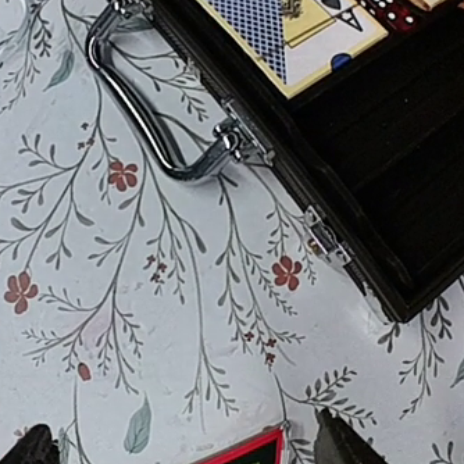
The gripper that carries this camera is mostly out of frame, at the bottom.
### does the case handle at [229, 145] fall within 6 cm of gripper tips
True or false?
False

